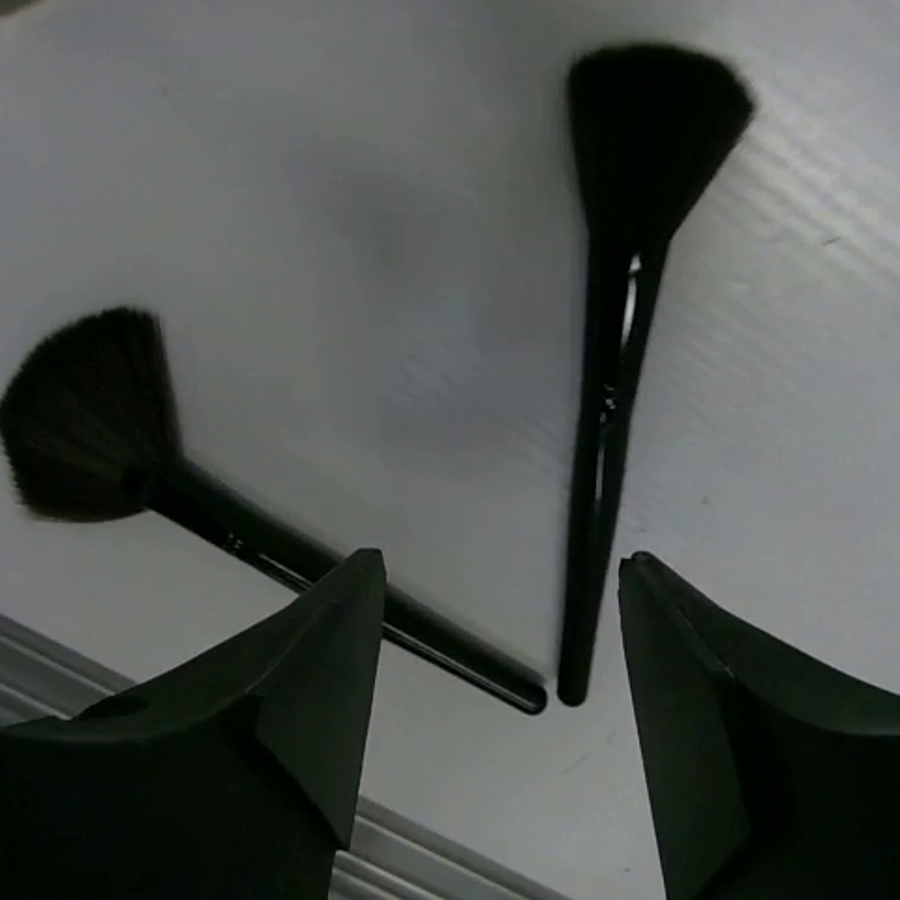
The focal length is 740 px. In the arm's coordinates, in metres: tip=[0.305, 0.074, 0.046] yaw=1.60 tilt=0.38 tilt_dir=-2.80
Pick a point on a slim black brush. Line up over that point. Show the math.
Slim black brush: pixel (85, 413)
Where the gripper would land: (529, 427)
Offset right in the image ≈ -0.127 m
Offset up in the image ≈ 0.002 m
Image right, in the arm's axes = (cos(yaw), sin(yaw)) = (cos(1.60), sin(1.60)) = (-0.029, 1.000)
Image up, in the arm's axes = (-sin(yaw), cos(yaw)) = (-1.000, -0.029)
Move = offset right × image right + offset up × image up = -0.127 × (-0.029, 1.000) + 0.002 × (-1.000, -0.029) = (0.002, -0.127) m
Target = tip + move = (0.305, 0.074) + (0.002, -0.127) = (0.307, -0.053) m
Distance to move = √(0.002² + (-0.127)²) = 0.127 m
Lined up to begin with (within 0.02 m)? 0.127 ≥ 0.02, so no
